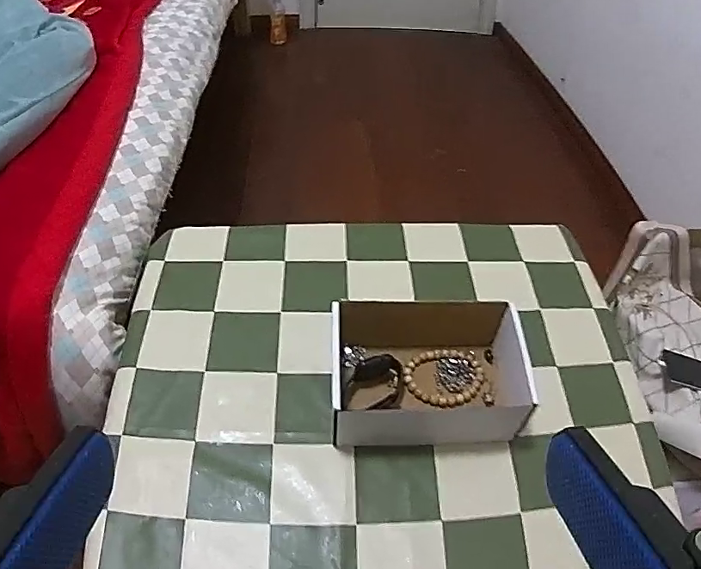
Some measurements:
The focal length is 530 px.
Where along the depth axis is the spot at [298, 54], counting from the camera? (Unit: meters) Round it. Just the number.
2.02
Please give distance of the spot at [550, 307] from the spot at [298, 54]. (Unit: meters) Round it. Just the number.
1.79
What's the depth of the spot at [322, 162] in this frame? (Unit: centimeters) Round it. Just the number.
151
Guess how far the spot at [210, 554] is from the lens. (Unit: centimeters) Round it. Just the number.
39
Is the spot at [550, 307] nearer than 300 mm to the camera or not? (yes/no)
no
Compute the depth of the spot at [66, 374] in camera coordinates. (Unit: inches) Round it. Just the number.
20
